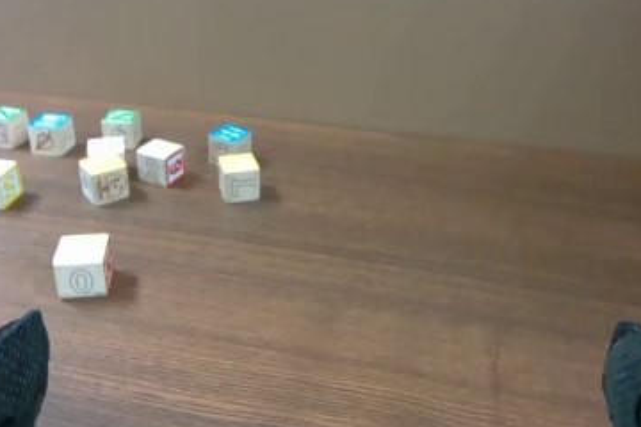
If I push the pale cube at [81, 260] from its left side, will it move away from the centre or toward the centre of the photo? Format: JSON -> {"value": "toward the centre"}
Sweeping your eyes across from the right edge, would the pale cube at [81, 260] be seen before or after the midpoint? Format: JSON -> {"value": "after"}
